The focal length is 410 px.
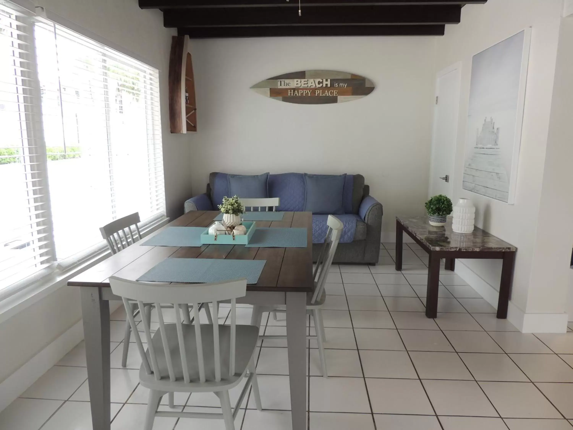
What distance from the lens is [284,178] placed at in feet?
16.0

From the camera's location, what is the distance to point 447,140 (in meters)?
4.45

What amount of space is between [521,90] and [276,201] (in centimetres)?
202

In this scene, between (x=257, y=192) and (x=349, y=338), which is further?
(x=257, y=192)

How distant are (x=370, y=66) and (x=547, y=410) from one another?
4.04 m

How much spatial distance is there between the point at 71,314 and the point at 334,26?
3.92 m

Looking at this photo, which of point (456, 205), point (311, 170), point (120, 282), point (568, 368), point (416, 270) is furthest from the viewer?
point (311, 170)

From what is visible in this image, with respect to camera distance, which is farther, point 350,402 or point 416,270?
point 416,270

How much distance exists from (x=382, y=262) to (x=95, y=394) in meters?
3.23

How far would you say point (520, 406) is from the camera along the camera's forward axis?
6.85 ft

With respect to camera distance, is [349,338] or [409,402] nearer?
[409,402]

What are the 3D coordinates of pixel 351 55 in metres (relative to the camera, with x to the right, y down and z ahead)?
(0.79, -1.94, 4.94)

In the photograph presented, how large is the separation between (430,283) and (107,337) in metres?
2.28

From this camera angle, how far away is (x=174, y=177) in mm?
4645

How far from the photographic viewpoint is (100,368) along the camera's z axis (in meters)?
1.82

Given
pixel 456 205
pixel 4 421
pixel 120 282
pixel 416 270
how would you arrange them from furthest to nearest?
pixel 416 270, pixel 456 205, pixel 4 421, pixel 120 282

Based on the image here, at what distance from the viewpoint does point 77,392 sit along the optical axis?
2201 millimetres

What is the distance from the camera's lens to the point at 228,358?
169 cm

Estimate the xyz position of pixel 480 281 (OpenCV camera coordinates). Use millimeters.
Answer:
(1695, 579, 3551)

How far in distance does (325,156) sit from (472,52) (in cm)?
201

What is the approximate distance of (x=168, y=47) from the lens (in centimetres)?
436

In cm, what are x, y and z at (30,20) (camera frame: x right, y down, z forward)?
(-144, -110, 230)

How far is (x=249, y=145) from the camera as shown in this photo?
17.1 feet
